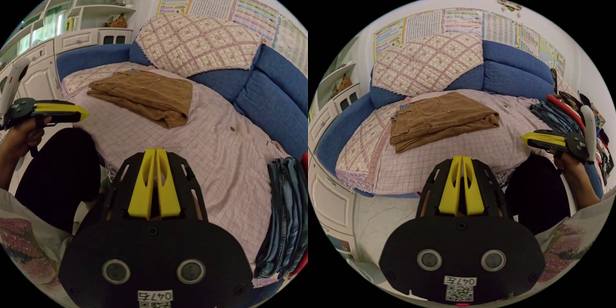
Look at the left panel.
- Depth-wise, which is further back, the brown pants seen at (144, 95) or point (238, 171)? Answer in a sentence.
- Looking at the brown pants seen at (144, 95) and point (238, 171), the one further back is the brown pants seen at (144, 95).
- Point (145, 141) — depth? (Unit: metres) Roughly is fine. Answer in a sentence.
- In this image, the depth of point (145, 141) is roughly 0.45 metres.
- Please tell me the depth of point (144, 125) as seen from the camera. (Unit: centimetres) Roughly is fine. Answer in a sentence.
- Point (144, 125) has a depth from the camera of 50 centimetres.
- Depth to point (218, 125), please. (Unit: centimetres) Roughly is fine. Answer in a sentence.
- The distance from the camera to point (218, 125) is 58 centimetres.
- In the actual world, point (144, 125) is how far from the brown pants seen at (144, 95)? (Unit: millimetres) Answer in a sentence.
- Taking depth into account, point (144, 125) and the brown pants seen at (144, 95) are 261 millimetres apart.
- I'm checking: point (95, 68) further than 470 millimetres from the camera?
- Yes.
